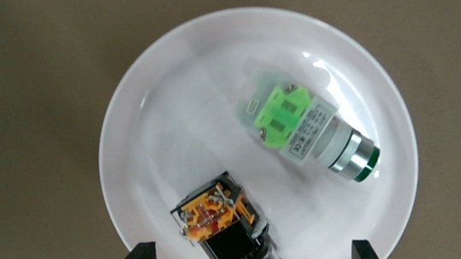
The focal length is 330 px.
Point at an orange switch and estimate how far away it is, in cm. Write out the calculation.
Pixel: (224, 232)
Endpoints: (209, 257), (260, 211)
Size in pixels = √((260 − 209)² + (257 − 211)²) = 69 px
Actual size ≈ 4.0 cm
Distance from the camera = focal length × actual size ÷ size in pixels = 330 × 4.0 ÷ 69 = 19.1 cm
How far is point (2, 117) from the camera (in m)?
0.212
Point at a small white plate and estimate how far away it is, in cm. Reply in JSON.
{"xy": [128, 108], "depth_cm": 19.4}
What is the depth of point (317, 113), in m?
0.172
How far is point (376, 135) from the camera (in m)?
0.195
